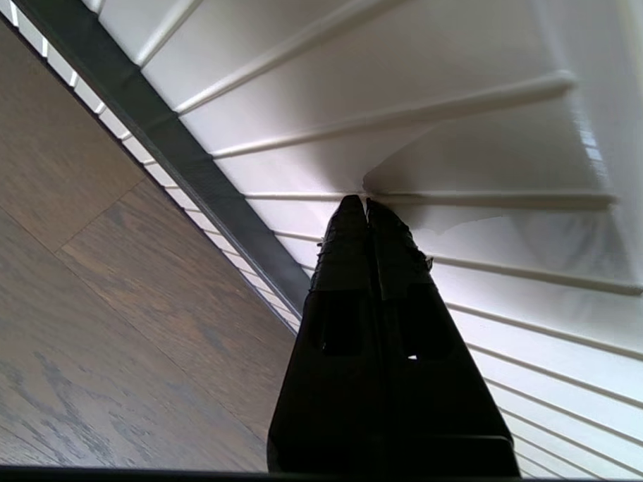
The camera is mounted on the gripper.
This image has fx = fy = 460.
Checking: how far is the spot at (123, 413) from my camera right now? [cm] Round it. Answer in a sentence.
The z-distance from the camera to the spot at (123, 413) is 44 centimetres.

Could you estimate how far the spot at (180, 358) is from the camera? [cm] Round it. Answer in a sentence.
The range from the camera to the spot at (180, 358) is 47 centimetres.

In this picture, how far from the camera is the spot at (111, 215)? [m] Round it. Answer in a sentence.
From where the picture was taken, the spot at (111, 215) is about 0.42 metres away.

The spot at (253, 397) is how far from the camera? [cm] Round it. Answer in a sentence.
The spot at (253, 397) lies at roughly 51 centimetres from the camera.

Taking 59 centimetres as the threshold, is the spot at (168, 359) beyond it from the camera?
No.

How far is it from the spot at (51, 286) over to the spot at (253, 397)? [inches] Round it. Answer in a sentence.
Taking depth into account, the spot at (51, 286) and the spot at (253, 397) are 9 inches apart.

